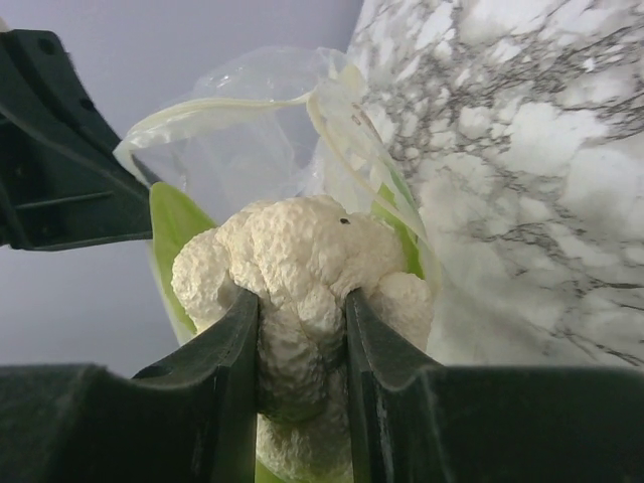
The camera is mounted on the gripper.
Please report the distance between the lens and the spot at (524, 93). Report lengths in mm. Its depth is about 239 millimetres.
Tell me how much more distant the spot at (281, 34) is than the spot at (119, 217). Report lengths in mm. The spot at (281, 34) sits 441 millimetres further back.
Find the distance between the spot at (281, 381) and the camera. Report lengths in mm. Looks like 111 millimetres.
How much farther into the scene does the spot at (413, 290) lie than the spot at (614, 448), in mm? Roughly 108 millimetres.
Let me check the distance from the spot at (281, 381) to the spot at (327, 265). Report lengths in mm. Just about 39 millimetres.
